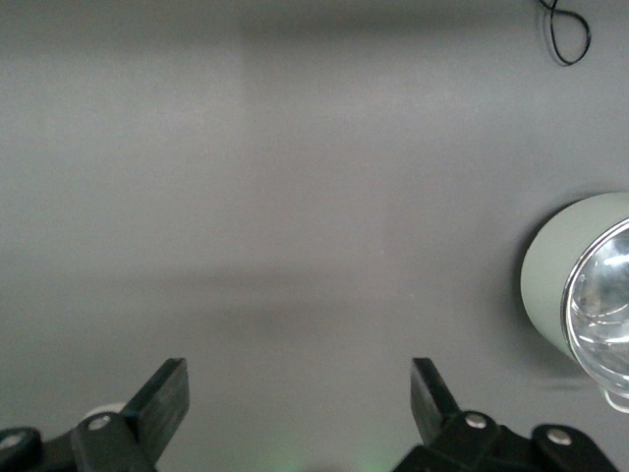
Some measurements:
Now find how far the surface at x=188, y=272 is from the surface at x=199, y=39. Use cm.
35.2 cm
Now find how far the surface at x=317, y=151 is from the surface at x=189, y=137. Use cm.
19.6 cm
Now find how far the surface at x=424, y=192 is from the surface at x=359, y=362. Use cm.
29.5 cm
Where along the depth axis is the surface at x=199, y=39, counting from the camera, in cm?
54.4 cm
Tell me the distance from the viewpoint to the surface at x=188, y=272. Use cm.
61.7 cm
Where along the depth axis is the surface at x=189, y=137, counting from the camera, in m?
0.572 m
